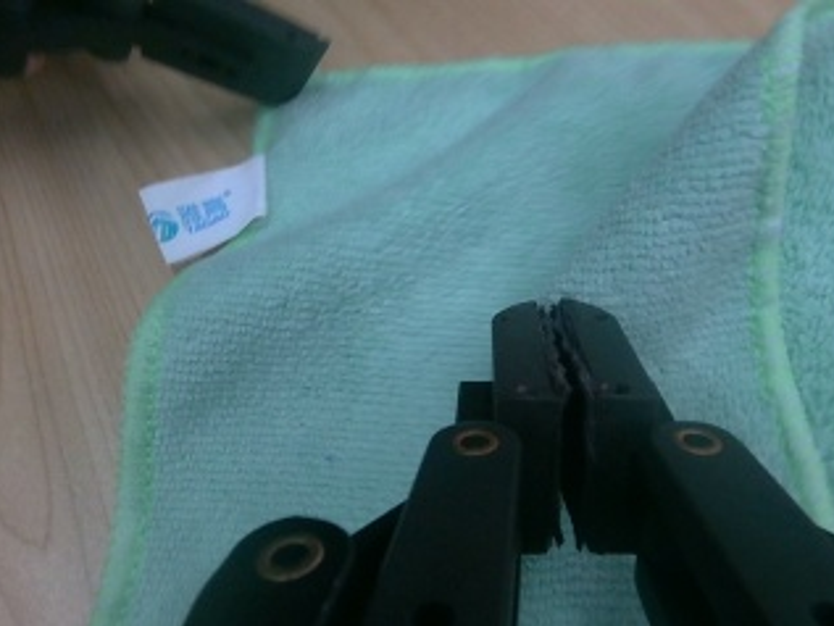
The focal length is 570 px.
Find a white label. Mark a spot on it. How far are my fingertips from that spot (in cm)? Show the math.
Where the fingertips would meet: pixel (544, 348), depth ≈ 11.2 cm
White label: pixel (206, 206), depth ≈ 15.6 cm
Ahead = object depth − fingertip depth = 15.6 − 11.2 = 4.4 cm
Right of the fingertips ≈ -8.9 cm
Down from the fingertips ≈ -3.6 cm
Distance = √(ahead² + right² + down²) = √(4.4² + (-8.9)² + (-3.6)²) = 10.6 cm
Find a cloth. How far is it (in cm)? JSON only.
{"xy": [377, 303], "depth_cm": 12.2}
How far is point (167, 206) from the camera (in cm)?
15.3
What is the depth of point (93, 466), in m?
0.132
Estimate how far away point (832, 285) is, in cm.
10.7
